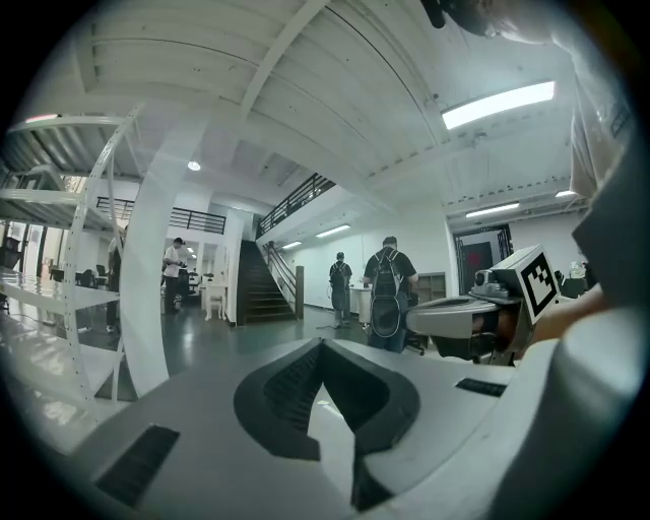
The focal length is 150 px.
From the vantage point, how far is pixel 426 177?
2.153m

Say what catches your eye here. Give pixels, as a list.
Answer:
- black railing (296,198)

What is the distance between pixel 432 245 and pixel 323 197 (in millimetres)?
2450

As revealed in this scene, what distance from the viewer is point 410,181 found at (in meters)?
2.320

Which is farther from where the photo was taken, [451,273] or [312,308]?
[312,308]

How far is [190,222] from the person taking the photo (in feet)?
16.798

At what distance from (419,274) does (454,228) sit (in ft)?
9.750

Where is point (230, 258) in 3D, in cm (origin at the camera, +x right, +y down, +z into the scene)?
(-214.8, 2.7, 312.1)

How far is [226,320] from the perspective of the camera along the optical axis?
111.88 inches

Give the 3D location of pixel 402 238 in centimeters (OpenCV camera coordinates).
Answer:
(164.8, -41.1, 307.1)

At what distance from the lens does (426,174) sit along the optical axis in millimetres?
2074

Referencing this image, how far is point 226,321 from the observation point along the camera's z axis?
9.091 ft

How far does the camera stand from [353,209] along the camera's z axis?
11.733ft

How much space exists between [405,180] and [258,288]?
4.218 metres

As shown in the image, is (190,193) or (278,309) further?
(190,193)

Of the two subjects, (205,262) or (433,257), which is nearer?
(433,257)

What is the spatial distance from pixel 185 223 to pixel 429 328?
307.37 inches

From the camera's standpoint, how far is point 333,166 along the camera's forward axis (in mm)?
1952
